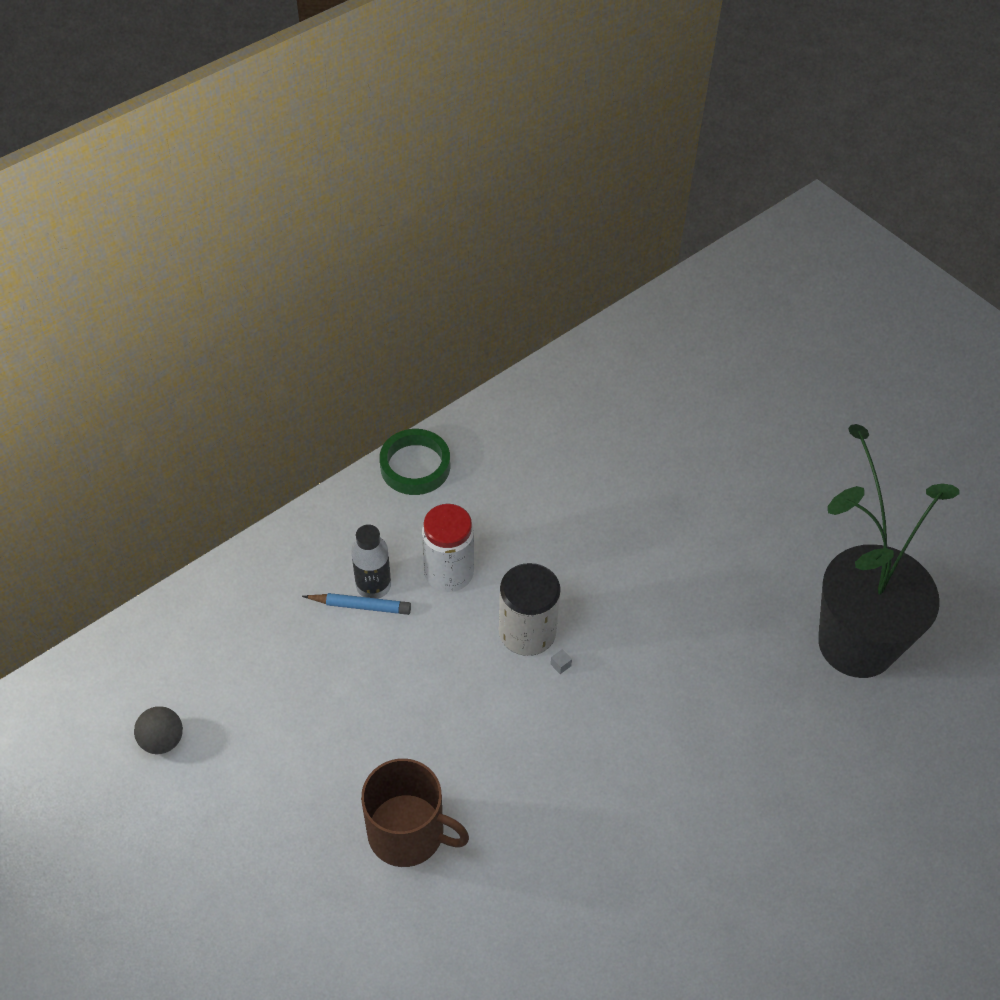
**Question:** Camera distance of the bottle @ (371, 563)? Report lengths in metres. A rough figure will do.
**Answer:** 1.7 m

**Question:** Camera distance of pixel (852, 601)? Report lengths in metres. A rough figure will do.
**Answer:** 1.6 m

**Question:** Camera distance of the jar @ (448, 547)? Report lengths in metres. A rough figure will do.
**Answer:** 1.7 m

**Question:** Camera distance of pixel (883, 614)? Report lengths in metres. A rough figure will do.
**Answer:** 1.6 m

**Question:** Camera distance of the ball @ (158, 730)? Report lengths in metres. A rough figure will do.
**Answer:** 1.6 m

**Question:** Camera distance of pixel (528, 645)? Report lengths in metres. A rough figure will do.
**Answer:** 1.7 m

